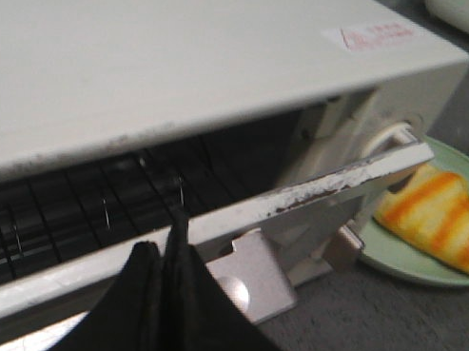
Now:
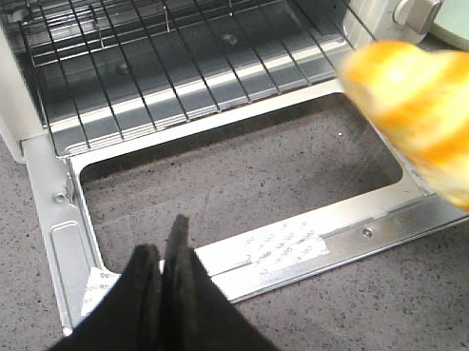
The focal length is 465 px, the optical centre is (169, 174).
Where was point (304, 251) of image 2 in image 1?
out of view
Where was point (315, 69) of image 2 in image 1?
hidden
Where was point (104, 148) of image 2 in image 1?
out of view
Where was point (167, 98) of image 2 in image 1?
out of view
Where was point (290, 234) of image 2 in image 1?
out of view
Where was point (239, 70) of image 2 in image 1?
hidden
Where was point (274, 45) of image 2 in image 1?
hidden
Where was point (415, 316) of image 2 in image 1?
out of view
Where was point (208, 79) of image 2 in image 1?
hidden
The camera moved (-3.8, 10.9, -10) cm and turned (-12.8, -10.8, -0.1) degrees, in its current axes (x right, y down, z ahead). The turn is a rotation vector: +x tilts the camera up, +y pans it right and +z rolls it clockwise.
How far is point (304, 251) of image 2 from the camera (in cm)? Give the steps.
Same point in image 1: out of view, so can't triangulate
Depth by eye: about 29.8 cm
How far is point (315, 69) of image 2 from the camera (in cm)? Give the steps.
Same point in image 1: hidden, so can't triangulate
Depth by eye: about 37.6 cm
